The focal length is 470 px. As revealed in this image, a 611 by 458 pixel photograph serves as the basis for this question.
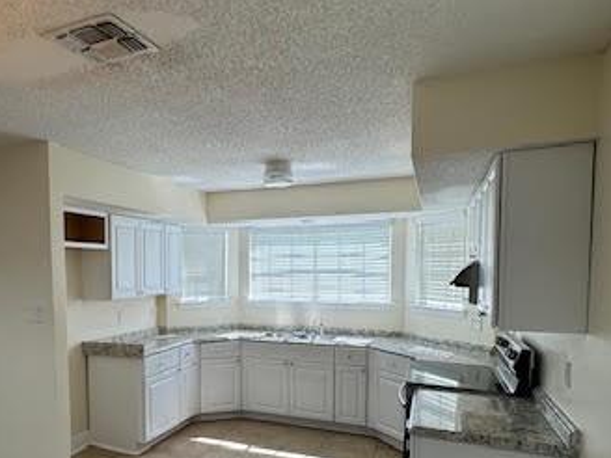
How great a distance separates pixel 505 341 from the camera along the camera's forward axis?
134 inches

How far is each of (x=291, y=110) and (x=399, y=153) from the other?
1284mm

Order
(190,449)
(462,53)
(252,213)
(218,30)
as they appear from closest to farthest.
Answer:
(218,30) < (462,53) < (190,449) < (252,213)

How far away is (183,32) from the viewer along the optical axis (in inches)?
67.7

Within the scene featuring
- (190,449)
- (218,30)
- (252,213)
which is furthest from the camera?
(252,213)

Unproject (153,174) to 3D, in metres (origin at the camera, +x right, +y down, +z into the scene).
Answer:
(-1.38, -0.47, 4.04)

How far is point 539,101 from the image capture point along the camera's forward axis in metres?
2.27

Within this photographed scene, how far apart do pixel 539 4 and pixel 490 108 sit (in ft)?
1.74

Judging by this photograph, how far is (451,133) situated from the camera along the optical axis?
2319 millimetres

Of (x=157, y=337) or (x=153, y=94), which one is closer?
(x=153, y=94)

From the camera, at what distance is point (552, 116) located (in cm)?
227

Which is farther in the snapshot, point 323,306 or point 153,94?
point 323,306

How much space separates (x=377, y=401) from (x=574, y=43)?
3.25 metres

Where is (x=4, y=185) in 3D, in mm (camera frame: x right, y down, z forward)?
(-2050, -306, 2862)

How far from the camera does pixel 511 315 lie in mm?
2191

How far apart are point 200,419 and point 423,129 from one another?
3697 mm

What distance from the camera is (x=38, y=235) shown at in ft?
9.08

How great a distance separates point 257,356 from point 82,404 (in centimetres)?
184

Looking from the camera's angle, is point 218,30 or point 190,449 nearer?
point 218,30

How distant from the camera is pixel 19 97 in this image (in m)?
2.11

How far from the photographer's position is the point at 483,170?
2.68 meters

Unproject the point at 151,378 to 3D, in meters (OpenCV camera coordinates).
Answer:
(-1.37, 1.33, 3.79)

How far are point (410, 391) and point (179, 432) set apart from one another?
2.42 metres
